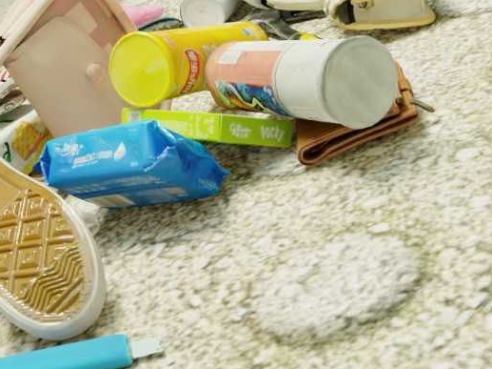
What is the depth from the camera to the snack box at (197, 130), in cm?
81.6
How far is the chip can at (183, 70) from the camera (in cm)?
90.2
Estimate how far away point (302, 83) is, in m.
0.728
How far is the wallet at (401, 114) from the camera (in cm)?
77.1
